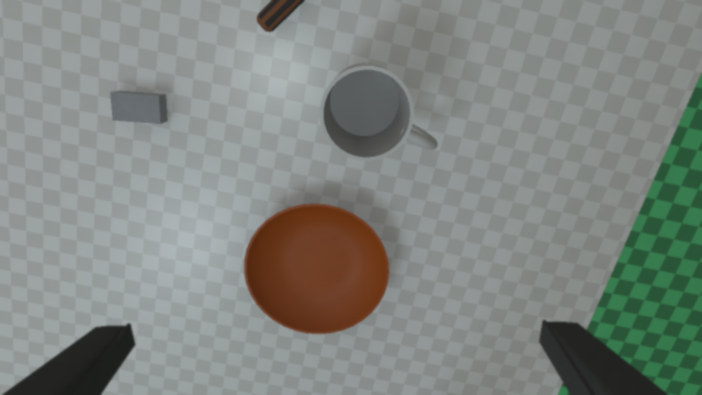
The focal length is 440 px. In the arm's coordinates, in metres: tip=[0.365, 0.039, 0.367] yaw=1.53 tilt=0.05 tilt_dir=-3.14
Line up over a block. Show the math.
Block: at (138, 106)
Going straight down, the gripper lands at: (350, 118)
Error right in the picture: about -0.214 m
Error up in the picture: about 0.016 m
Picture right, in the arm's axes = (cos(yaw), sin(yaw)) = (cos(1.53), sin(1.53)) = (0.041, 0.999)
Picture up, in the arm's axes = (-sin(yaw), cos(yaw)) = (-0.999, 0.041)
Move = error right * picture right + error up * picture up = -0.214 * (0.041, 0.999) + 0.016 * (-0.999, 0.041) = (-0.025, -0.213) m
Target = tip + move = (0.365, 0.039) + (-0.025, -0.213) = (0.340, -0.174) m
Length of the move = sqrt((-0.025)^2 + (-0.213)^2) = 0.214 m
Lined up before moving (within 0.02 m)? 0.214 >= 0.02, so no
